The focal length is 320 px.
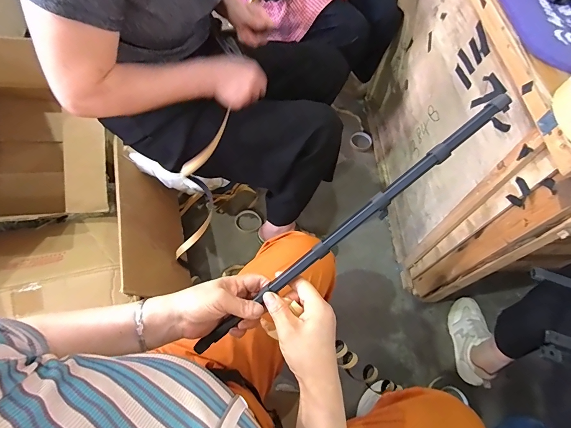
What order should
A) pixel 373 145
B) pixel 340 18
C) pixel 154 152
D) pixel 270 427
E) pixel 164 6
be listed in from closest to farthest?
1. pixel 270 427
2. pixel 164 6
3. pixel 154 152
4. pixel 340 18
5. pixel 373 145

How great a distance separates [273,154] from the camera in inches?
27.00

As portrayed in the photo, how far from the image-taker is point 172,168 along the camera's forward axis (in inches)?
28.19

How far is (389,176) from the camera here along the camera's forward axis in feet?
3.57

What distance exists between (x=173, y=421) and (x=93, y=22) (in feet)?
1.58

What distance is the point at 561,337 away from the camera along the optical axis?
0.53m

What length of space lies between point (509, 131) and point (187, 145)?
0.61 m

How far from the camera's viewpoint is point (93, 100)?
481 mm

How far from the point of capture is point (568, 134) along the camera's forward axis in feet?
1.42

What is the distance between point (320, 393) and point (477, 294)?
90.5 centimetres

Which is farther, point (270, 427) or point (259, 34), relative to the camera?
point (259, 34)

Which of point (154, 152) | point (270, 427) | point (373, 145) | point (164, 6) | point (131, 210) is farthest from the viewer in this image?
point (373, 145)

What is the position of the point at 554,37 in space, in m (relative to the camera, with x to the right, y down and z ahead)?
(0.416, -0.273, 0.501)

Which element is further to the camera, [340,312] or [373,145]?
[373,145]

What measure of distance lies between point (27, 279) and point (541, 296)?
3.696ft

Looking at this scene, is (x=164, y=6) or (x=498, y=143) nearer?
(x=164, y=6)

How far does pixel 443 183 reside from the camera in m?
0.78

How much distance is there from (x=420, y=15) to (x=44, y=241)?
1155mm

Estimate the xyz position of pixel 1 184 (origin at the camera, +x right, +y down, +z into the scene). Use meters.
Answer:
(-0.804, -0.085, 0.917)

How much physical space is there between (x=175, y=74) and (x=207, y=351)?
43.5cm

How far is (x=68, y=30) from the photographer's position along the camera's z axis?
0.41 meters

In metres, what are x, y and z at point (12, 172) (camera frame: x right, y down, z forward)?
(-0.769, -0.117, 0.912)

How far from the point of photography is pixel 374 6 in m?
0.94
